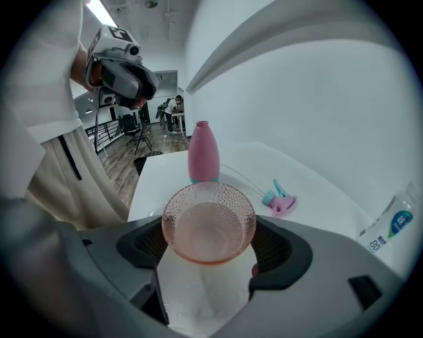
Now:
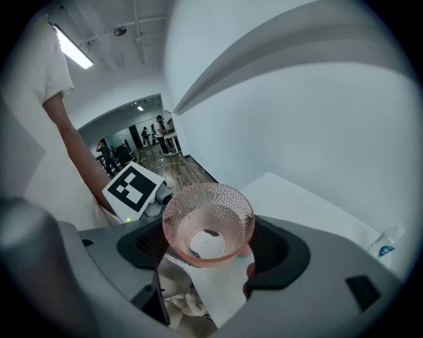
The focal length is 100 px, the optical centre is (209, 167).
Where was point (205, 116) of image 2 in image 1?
[213, 94]
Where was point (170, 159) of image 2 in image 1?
[173, 137]
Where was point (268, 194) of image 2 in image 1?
[250, 152]
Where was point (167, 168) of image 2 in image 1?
[168, 144]
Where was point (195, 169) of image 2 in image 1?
hidden
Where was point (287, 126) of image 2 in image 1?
[281, 96]
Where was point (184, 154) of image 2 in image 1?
[187, 134]
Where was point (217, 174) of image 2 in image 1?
hidden
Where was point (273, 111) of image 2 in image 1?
[270, 83]
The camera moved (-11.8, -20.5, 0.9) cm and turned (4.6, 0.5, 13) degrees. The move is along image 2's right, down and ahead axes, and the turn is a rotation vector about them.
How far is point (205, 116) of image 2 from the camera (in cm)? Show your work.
Same point in image 1: (213, 94)
Lens distortion: too large to triangulate
Estimated depth ≈ 123.8 cm
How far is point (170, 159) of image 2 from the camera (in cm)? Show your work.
Same point in image 1: (173, 137)
Lens distortion: small
Without the rotation = (173, 137) rotated by (-4.6, -0.5, -13) degrees = (168, 154)
Disparity in y = 154 - 159 = -5 px, too small to triangulate
Estimated depth ≈ 360.6 cm
